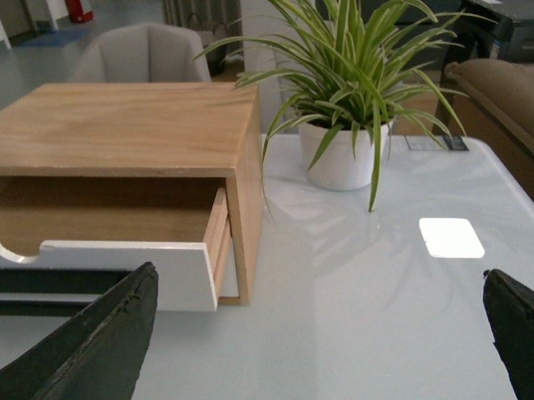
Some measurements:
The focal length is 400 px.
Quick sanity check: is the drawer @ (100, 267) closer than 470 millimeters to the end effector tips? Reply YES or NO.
YES.
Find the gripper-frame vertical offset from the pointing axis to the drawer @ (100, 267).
Down by 152 millimeters.
